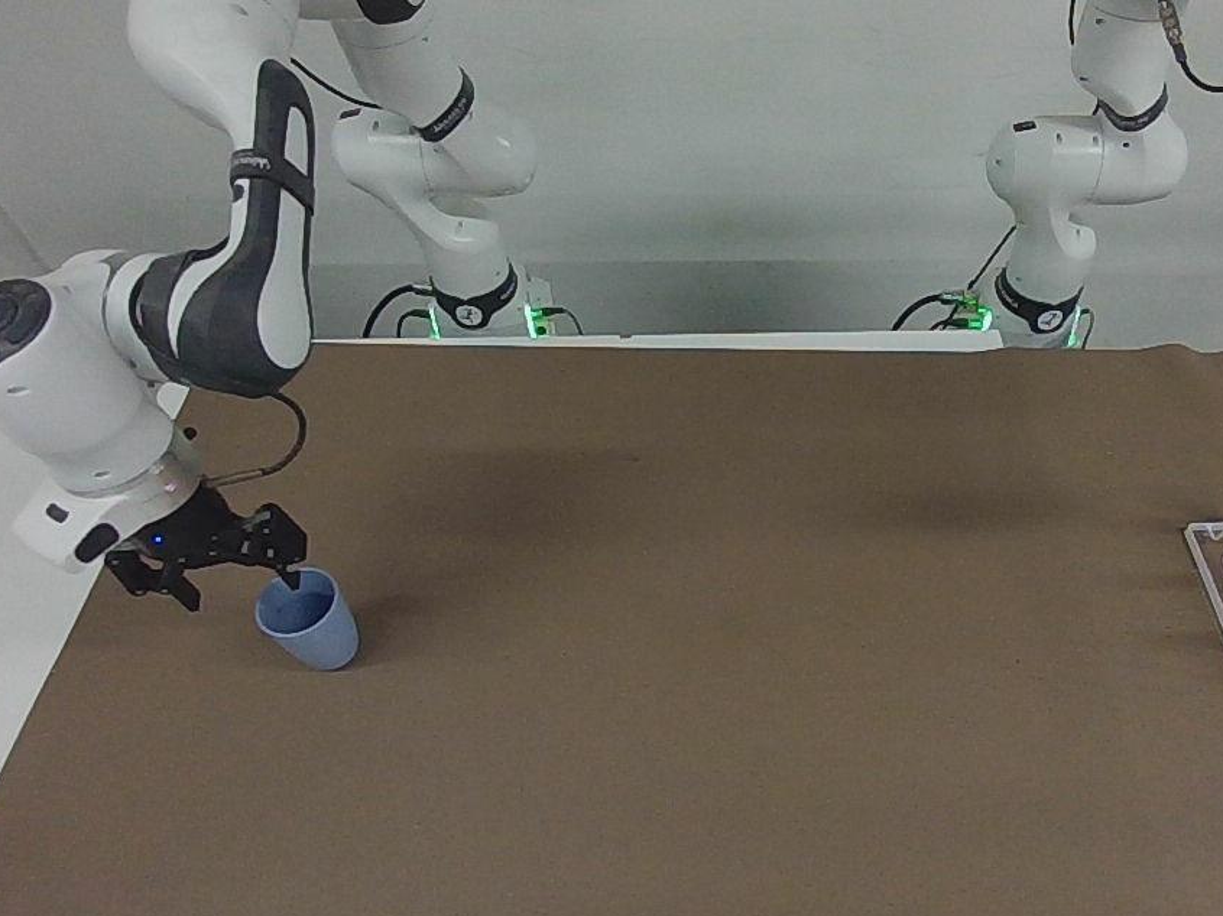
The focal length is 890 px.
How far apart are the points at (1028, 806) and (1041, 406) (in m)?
0.542
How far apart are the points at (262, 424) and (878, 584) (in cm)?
81.1
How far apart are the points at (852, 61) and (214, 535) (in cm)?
130.3
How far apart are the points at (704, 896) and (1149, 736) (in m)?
0.483
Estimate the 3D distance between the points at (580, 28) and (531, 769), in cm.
122.9
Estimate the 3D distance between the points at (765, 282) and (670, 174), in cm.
33.3
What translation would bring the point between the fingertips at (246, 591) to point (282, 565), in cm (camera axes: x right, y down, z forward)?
5.4, -2.7, -3.8
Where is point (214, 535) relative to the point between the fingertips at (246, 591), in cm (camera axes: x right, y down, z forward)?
3.3, -5.5, -10.6
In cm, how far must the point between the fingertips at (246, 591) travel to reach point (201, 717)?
17.8
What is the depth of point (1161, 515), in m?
1.082
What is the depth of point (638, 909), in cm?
81.6
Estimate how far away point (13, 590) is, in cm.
99.4
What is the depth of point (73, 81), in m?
1.527
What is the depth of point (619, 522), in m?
1.072
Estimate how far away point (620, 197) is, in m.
1.757
